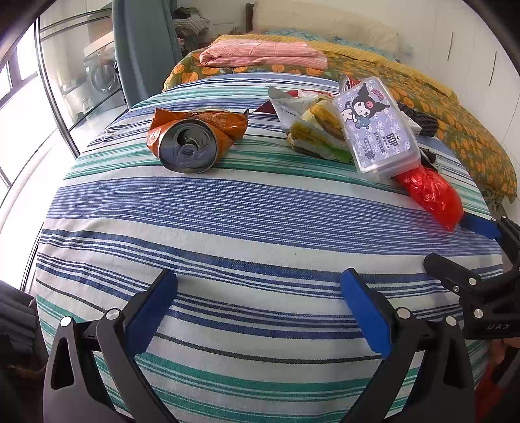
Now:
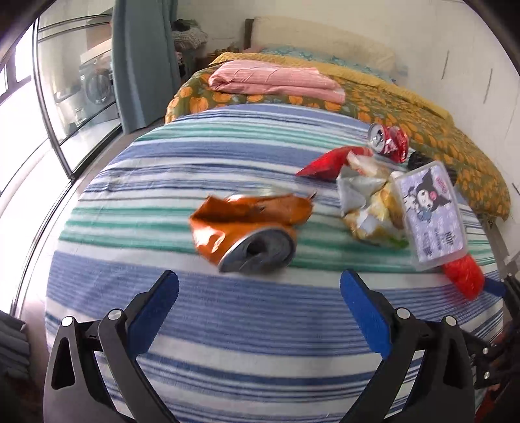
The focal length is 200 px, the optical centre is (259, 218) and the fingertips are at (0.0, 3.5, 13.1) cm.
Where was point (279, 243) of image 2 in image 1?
[203, 137]
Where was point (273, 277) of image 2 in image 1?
[209, 174]
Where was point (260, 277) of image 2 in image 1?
[198, 175]
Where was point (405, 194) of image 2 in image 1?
[342, 108]
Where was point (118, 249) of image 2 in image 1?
[104, 172]
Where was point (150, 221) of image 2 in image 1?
[131, 151]
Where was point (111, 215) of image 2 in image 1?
[104, 155]
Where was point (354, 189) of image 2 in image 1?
[286, 106]
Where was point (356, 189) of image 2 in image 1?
[289, 106]
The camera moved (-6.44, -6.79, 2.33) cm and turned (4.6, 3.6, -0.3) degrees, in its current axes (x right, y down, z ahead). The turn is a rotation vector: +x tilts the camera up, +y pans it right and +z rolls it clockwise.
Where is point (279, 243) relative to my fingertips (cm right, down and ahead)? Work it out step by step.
Same point in image 1: (203, 137)
Lens distortion: too large to triangulate
Estimated depth: about 11.9 cm
Right of the camera = (x - centre x) * depth / focal length = (279 - 259) * 11.9 / 200 = 1.2 cm
Down from the camera = (y - centre y) * depth / focal length = (243 - 218) * 11.9 / 200 = 1.5 cm
From the fingertips = (right, down, depth) - fingertips = (1.2, 1.5, 11.9) - (0.0, 3.5, 13.1) = (1.2, -2.0, -1.2) cm
Would closing now pinch that exact spot? no
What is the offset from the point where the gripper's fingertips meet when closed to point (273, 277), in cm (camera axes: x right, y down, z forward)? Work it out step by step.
Same point in image 1: (209, 174)
Lens distortion: small
Without the rotation = (209, 174) rotated by (-4.6, -3.6, 0.3) degrees = (196, 190)
Parallax in y = 190 - 277 = -87 px
Pixels from centre = 190 - 218 = -28 px
Depth = (focal length * move down - pixels from centre * move ahead) / parallax = (200 * (-6.79) - (-28) * 2.33) / (-87) = (-1358 - (-65.24)) / (-87) = -1292.76 / (-87) = 14.9 cm
Right of the camera = (x - centre x) * depth / focal length = (273 - 259) * 14.9 / 200 = 1.0 cm
Down from the camera = (y - centre y) * depth / focal length = (277 - 218) * 14.9 / 200 = 4.4 cm
From the fingertips = (right, down, depth) - fingertips = (1.0, 4.4, 14.9) - (0.0, 3.5, 13.1) = (1.0, 0.9, 1.8) cm
Would closing now pinch that exact spot? maybe
